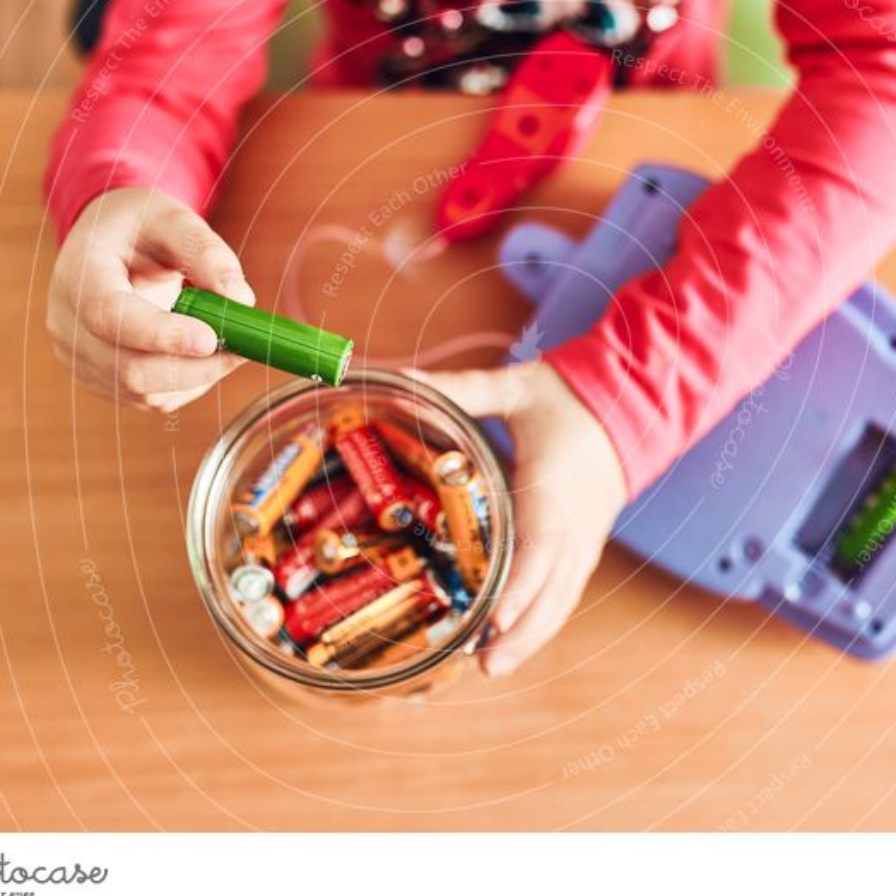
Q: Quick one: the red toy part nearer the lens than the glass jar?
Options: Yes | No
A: No
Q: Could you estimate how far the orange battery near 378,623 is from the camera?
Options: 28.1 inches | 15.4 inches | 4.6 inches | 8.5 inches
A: 15.4 inches
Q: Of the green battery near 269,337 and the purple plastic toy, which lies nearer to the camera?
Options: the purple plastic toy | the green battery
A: the green battery
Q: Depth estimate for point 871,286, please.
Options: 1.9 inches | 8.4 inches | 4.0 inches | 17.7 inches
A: 17.7 inches
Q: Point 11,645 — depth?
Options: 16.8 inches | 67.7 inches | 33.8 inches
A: 16.8 inches
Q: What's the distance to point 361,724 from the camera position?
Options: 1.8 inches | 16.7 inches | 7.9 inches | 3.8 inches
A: 16.7 inches
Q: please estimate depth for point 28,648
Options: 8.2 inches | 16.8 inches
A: 16.8 inches
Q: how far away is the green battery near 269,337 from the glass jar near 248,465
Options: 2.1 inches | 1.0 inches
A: 2.1 inches
